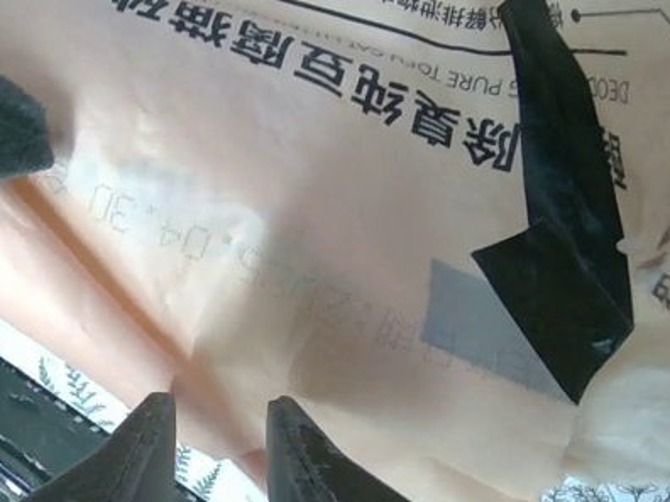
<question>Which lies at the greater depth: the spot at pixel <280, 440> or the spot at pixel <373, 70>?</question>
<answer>the spot at pixel <373, 70></answer>
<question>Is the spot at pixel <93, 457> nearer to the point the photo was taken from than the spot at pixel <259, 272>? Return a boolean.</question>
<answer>true</answer>
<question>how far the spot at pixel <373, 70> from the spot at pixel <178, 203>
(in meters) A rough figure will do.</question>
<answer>0.05m</answer>
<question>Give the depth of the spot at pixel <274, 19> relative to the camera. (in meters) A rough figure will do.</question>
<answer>0.15m</answer>
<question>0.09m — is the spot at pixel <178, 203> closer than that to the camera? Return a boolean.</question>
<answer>false</answer>
